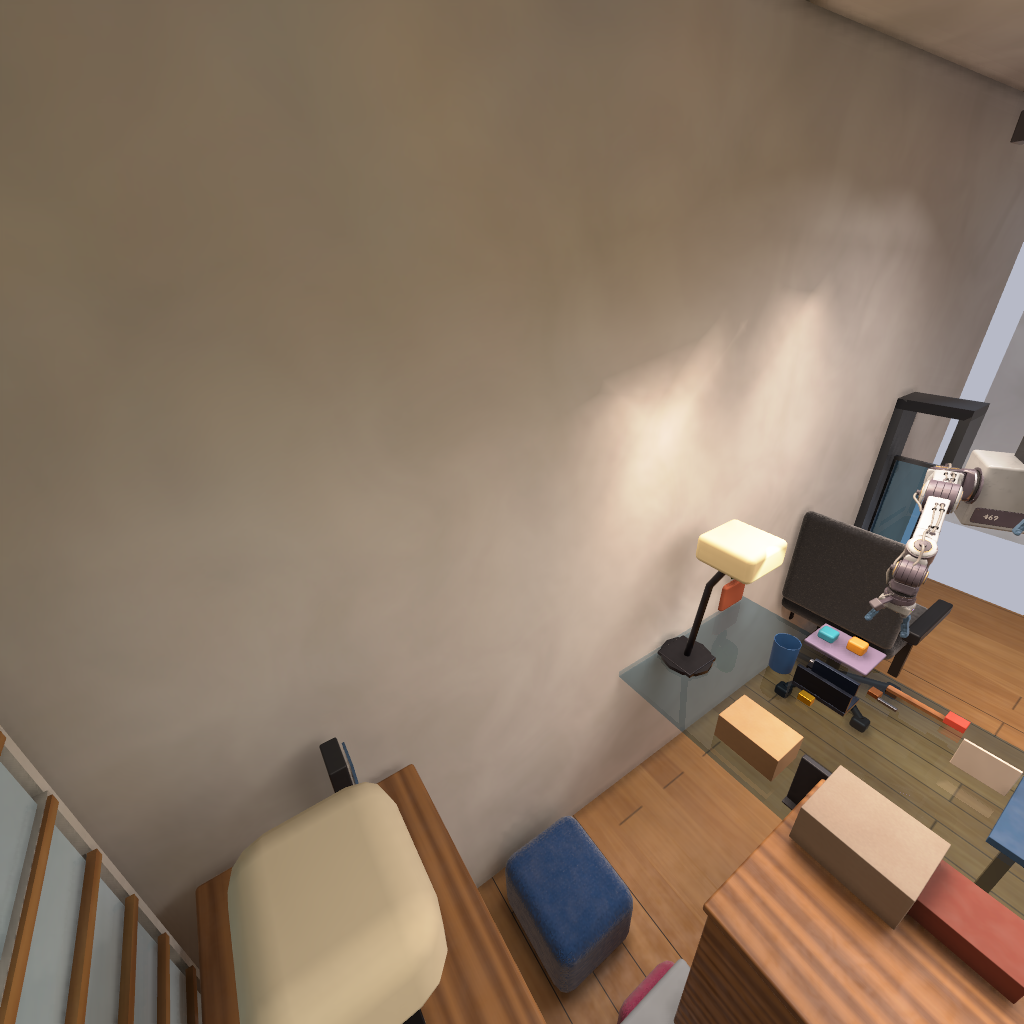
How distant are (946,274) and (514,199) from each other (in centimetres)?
235.3

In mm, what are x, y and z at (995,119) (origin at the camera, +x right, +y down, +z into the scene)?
(1896, -1539, 1850)

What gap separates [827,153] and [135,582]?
203.0 cm

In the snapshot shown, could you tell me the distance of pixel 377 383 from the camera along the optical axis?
35.61 inches

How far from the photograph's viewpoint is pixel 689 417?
4.863 ft

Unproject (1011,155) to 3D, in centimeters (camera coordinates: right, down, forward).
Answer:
(216.6, -154.6, 204.6)

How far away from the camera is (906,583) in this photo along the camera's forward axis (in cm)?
125.0

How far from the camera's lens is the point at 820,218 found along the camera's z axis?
147.2 centimetres

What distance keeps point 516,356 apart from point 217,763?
3.612 feet

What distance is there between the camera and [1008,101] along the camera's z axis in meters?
1.85

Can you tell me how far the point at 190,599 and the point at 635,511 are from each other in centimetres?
118.8

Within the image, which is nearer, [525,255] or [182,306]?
[182,306]

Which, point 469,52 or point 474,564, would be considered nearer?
point 469,52

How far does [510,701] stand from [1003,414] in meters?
4.63

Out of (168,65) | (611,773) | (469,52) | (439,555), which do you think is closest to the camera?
(168,65)

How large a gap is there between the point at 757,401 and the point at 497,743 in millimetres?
1479

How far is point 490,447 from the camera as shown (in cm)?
110.6

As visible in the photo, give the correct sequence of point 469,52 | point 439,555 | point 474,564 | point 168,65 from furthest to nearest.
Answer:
point 474,564
point 439,555
point 469,52
point 168,65

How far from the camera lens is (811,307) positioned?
163.0cm

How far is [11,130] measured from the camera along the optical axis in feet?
1.83

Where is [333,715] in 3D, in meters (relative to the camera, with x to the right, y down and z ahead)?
(-0.433, 0.494, 1.145)

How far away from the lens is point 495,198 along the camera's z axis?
0.90 metres
